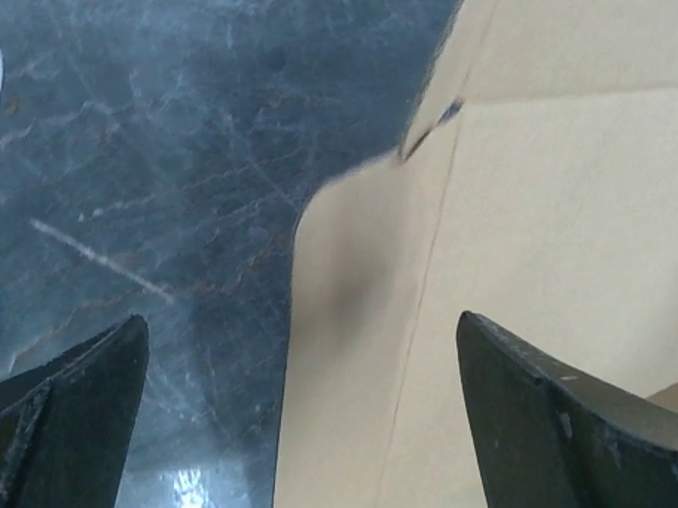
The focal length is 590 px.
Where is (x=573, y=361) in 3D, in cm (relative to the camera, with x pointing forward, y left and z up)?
(25.9, -10.2, -4.7)

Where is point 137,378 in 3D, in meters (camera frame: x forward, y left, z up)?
(0.138, 0.049, -0.030)

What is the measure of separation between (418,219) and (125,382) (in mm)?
82

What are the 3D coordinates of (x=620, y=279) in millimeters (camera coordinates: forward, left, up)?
(243, -115, -11)

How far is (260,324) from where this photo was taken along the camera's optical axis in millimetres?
284

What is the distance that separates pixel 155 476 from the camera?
0.826 feet

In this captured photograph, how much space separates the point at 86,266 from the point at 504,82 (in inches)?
7.06

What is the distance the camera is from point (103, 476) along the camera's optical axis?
114mm

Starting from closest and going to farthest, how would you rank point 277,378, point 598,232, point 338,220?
1. point 338,220
2. point 598,232
3. point 277,378

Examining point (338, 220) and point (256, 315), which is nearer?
point (338, 220)

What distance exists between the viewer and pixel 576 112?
17.0 cm

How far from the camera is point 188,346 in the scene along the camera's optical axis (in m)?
0.26

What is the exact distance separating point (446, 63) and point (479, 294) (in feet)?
0.28

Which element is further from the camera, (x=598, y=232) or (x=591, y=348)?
(x=591, y=348)

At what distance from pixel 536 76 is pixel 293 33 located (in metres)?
0.18

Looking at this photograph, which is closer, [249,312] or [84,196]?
[84,196]

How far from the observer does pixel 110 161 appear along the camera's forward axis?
0.803 feet

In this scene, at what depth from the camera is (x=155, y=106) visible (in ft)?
0.84

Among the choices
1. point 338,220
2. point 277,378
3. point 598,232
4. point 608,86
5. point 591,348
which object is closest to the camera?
point 338,220

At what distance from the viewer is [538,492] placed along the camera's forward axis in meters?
0.10

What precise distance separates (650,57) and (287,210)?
0.17 metres

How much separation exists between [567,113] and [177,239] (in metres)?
0.17

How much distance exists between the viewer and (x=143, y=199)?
25.3 centimetres
